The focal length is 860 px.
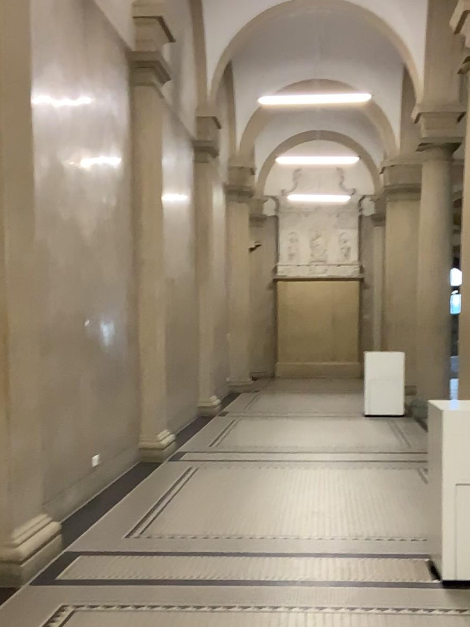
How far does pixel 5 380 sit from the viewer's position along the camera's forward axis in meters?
4.98

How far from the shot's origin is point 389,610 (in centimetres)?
422

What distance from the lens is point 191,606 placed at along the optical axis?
4.33m

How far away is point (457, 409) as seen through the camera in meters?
4.74
